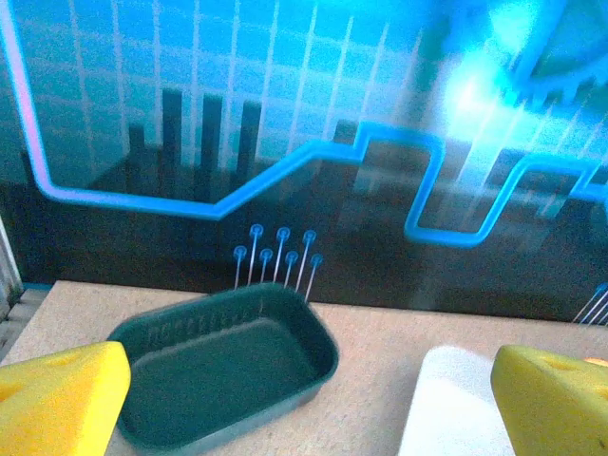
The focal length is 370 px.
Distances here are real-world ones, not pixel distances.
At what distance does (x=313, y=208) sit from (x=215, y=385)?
9.81 inches

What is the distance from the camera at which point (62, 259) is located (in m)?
0.508

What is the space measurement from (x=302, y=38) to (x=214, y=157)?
0.166m

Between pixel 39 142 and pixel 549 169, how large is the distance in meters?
0.632

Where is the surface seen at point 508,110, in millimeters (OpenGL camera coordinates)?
(243, 139, -436)

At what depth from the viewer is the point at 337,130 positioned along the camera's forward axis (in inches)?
17.09

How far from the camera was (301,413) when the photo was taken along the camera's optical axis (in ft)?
1.421

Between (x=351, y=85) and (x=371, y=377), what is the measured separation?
1.212 feet

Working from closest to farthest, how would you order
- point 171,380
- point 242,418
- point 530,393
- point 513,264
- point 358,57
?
point 530,393
point 242,418
point 358,57
point 171,380
point 513,264

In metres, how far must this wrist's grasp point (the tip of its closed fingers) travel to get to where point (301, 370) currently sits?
0.412

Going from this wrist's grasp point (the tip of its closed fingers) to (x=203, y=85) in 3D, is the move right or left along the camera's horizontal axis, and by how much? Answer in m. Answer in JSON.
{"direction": "left", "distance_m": 0.109}

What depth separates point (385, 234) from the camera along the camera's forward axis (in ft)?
1.723

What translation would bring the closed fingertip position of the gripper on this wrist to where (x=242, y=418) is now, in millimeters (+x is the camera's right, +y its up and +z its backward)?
(-59, -147, -256)

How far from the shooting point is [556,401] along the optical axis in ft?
0.231

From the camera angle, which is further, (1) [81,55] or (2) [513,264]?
(2) [513,264]

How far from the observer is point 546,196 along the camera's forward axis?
510mm

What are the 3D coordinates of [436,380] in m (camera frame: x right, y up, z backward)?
(0.179, -0.207, -0.496)

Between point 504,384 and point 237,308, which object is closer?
point 504,384

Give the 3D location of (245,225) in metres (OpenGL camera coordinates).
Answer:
(-0.079, 0.002, -0.499)

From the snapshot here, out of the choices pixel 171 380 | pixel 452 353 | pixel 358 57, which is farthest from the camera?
pixel 452 353

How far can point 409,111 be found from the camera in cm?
42.8

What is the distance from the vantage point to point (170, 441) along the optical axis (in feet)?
1.246

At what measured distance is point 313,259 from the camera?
0.540 m

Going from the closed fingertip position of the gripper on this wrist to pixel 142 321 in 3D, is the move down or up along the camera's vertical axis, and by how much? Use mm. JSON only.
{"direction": "down", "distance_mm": 72}

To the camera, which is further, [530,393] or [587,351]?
[587,351]

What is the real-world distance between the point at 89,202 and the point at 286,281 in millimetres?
286

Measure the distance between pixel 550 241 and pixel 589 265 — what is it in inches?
4.03
